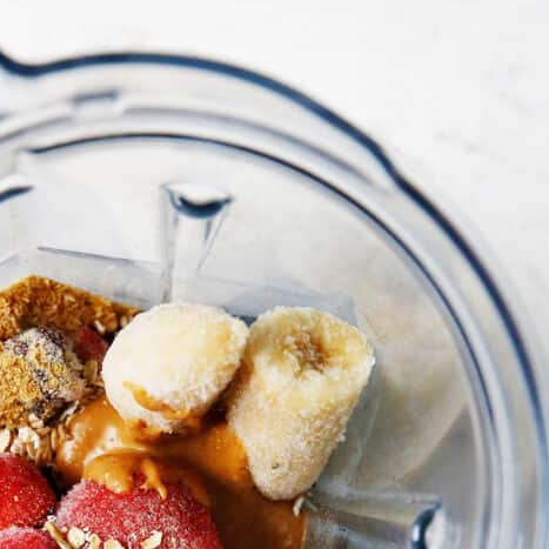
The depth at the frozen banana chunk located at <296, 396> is 40.4 cm.
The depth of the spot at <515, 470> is 39.0 cm.
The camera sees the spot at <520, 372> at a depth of 38.7 cm.
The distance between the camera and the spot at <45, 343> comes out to 43.6 cm.
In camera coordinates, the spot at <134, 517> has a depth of 41.2 cm.
